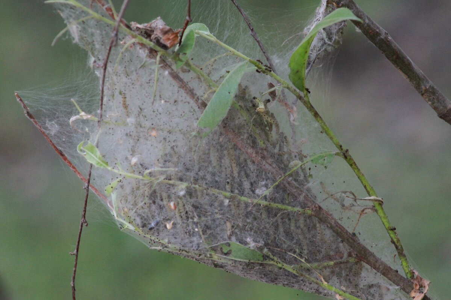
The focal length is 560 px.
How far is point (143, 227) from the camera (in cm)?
40.0
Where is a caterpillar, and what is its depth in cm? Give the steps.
Position in the image: (264, 110)
Edges: (254, 96), (272, 123)
Apparent span = √((272 − 254)² + (123 − 96)²) = 32 px
Physical span ≈ 2.2 cm
Depth = focal length × physical span ÷ apparent span = 560 × 2.2 ÷ 32 = 38.5 cm
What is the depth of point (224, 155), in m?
0.39
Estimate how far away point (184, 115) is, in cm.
39.0
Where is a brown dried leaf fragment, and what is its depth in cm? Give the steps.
Position in the image: (157, 33)
Edges: (130, 23), (178, 40)
Apparent span = √((178 − 130)² + (40 − 23)²) = 51 px
Physical span ≈ 3.1 cm
Depth = focal length × physical span ÷ apparent span = 560 × 3.1 ÷ 51 = 34.0 cm
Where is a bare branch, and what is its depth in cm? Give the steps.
Position in the image: (59, 150)
Edges: (14, 93), (109, 205)
Apparent span = √((109 − 14)² + (205 − 93)²) = 147 px
Physical span ≈ 10.6 cm
Depth = focal length × physical span ÷ apparent span = 560 × 10.6 ÷ 147 = 40.4 cm
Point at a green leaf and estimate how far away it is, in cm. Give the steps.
Position in the image: (306, 43)
Edges: (289, 77), (342, 7)
Apparent span = √((342 − 289)² + (77 − 7)²) = 88 px
Physical span ≈ 5.4 cm
Depth = focal length × physical span ÷ apparent span = 560 × 5.4 ÷ 88 = 34.4 cm
